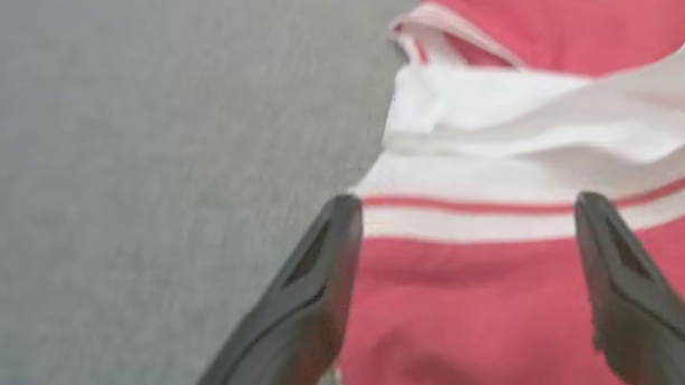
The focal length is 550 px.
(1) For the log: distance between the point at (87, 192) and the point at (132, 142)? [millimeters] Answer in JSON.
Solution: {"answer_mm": 22}
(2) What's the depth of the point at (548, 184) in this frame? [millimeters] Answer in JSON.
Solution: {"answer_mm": 148}
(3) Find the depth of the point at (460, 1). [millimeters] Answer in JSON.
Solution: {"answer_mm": 245}
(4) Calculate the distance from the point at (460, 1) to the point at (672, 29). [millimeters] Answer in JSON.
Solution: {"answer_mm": 96}
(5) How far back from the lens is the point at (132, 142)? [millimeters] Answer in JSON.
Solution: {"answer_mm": 189}
